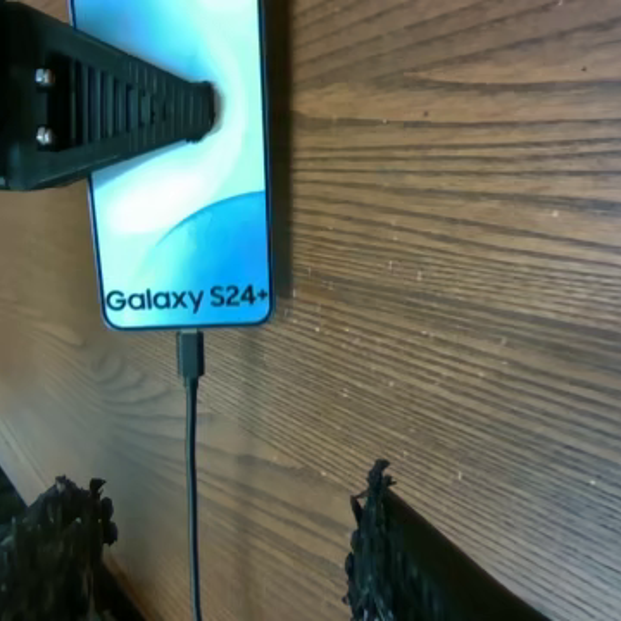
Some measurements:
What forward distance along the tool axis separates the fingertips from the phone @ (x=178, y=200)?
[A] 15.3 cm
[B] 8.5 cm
A
